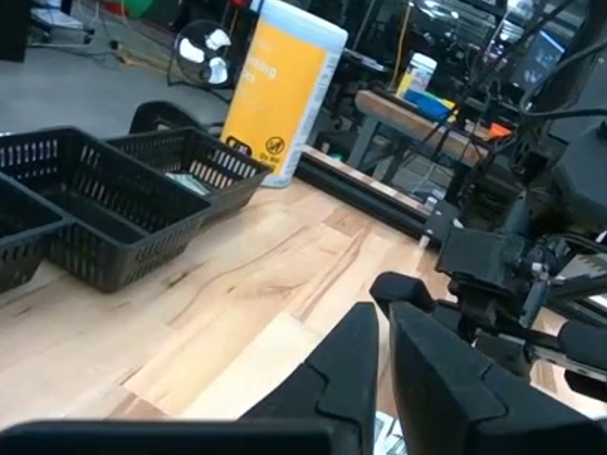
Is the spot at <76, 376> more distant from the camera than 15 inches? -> No
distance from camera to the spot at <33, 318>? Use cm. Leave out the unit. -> 30.5
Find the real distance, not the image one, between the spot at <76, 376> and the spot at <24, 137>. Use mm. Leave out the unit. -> 214
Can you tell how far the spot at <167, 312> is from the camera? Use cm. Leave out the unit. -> 35.5
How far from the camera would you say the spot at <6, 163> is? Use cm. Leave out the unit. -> 38.8
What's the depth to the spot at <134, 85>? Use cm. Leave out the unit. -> 379.7
